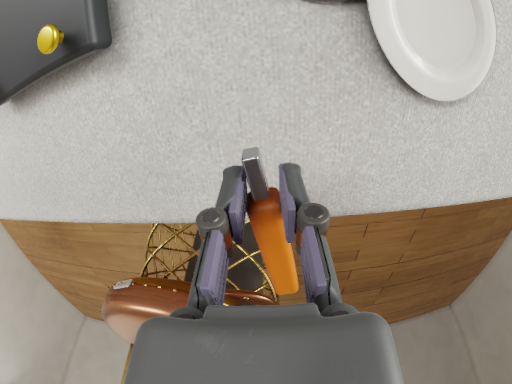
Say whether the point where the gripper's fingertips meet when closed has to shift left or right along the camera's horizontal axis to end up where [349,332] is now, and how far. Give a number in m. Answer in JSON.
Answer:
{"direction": "right", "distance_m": 0.018}

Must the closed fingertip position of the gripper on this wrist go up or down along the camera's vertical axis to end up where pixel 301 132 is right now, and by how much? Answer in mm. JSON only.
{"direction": "up", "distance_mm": 58}

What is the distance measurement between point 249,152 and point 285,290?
0.130m

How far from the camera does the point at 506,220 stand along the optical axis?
1391 mm

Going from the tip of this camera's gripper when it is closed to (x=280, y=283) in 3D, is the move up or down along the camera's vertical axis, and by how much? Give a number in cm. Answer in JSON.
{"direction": "down", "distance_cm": 7.5}

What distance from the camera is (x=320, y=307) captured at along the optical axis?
0.239 ft

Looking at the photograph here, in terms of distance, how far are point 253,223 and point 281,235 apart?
0.069 ft

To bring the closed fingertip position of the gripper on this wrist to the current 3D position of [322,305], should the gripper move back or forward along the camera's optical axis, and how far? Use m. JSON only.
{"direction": "back", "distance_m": 0.063}

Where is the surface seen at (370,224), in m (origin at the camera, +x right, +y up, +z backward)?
(0.739, -0.210, -1.357)

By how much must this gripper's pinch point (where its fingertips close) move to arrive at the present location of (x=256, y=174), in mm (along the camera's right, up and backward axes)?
(-4, 11, 10)

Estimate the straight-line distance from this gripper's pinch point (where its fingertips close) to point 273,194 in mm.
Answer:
8

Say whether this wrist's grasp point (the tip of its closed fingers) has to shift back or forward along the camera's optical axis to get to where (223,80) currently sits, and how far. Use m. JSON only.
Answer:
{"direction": "forward", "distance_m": 0.050}

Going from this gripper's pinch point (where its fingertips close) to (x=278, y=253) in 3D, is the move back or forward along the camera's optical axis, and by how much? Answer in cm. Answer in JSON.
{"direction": "forward", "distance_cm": 2.2}

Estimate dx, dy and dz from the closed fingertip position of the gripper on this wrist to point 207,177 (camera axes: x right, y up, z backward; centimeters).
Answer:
(-5.6, 1.7, -11.0)

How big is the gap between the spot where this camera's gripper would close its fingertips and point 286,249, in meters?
0.047

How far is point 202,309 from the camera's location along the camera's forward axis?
75 millimetres

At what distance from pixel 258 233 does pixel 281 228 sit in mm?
15

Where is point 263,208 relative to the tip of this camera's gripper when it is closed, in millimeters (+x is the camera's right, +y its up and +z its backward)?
(0, -8, 1)

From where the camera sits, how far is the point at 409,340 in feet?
7.434

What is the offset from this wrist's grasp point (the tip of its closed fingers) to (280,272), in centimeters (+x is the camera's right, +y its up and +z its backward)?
(1.5, -6.2, -3.6)
